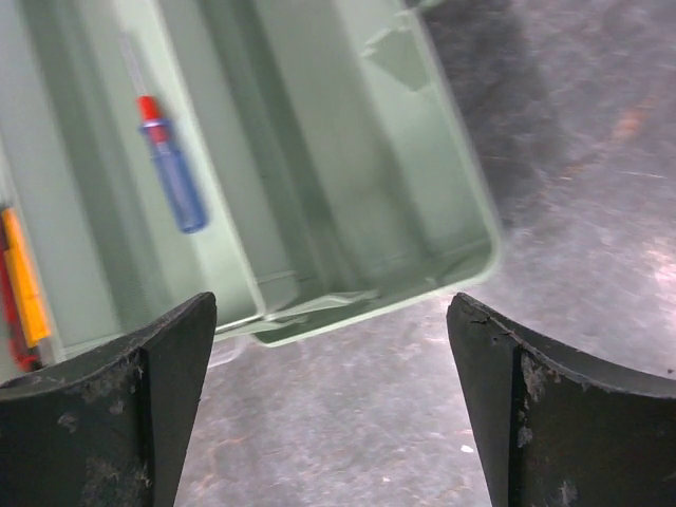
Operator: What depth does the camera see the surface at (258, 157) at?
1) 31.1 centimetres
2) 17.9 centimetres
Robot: 1) 31.1 centimetres
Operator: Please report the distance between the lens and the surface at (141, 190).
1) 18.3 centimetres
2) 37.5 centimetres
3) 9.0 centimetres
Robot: 2) 37.5 centimetres
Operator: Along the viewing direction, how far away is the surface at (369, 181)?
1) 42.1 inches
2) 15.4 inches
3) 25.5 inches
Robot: 2) 15.4 inches
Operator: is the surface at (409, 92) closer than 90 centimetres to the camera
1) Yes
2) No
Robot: 1) Yes
